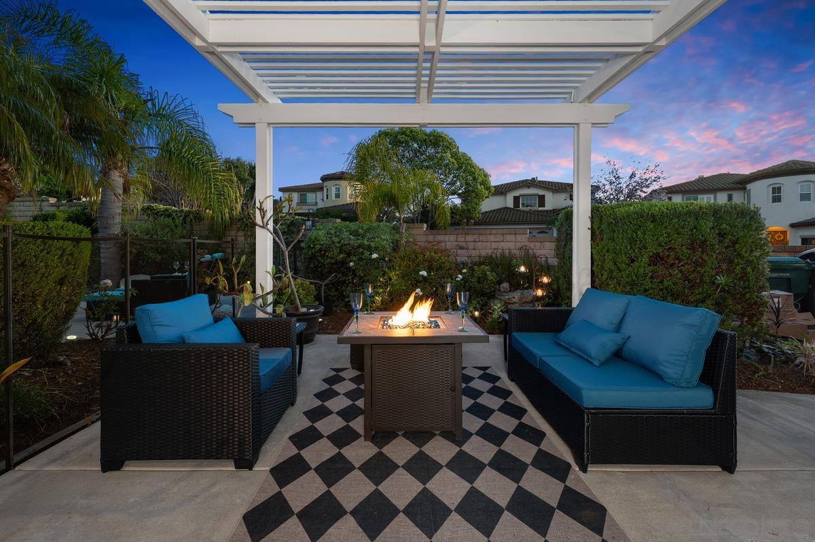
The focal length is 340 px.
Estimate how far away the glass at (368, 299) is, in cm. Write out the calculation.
Edges: (370, 283), (366, 312)
Physical size: about 21.4 cm
Size in pixels = sqrt((370 - 366)^2 + (312 - 283)^2) = 29 px
Distance = focal length * physical size / size in pixels = 340 * 21.4 / 29 = 250.9 cm
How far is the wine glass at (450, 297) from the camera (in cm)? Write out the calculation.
Edges: (449, 282), (449, 313)
Physical size: about 22.7 cm
Size in pixels = 313 - 282 = 31 px
Distance = focal length * physical size / size in pixels = 340 * 22.7 / 31 = 249.0 cm
